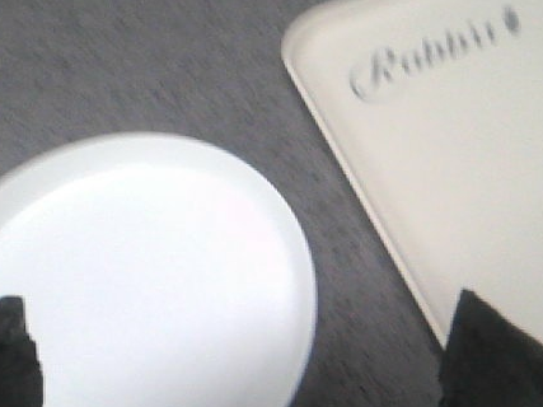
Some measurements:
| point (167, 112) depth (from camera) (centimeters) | 35 |
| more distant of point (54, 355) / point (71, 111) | point (71, 111) |
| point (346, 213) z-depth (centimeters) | 30 |
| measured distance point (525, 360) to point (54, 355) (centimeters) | 24 |
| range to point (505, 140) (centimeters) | 31 |
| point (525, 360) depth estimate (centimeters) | 9 |
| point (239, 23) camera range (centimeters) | 38 |
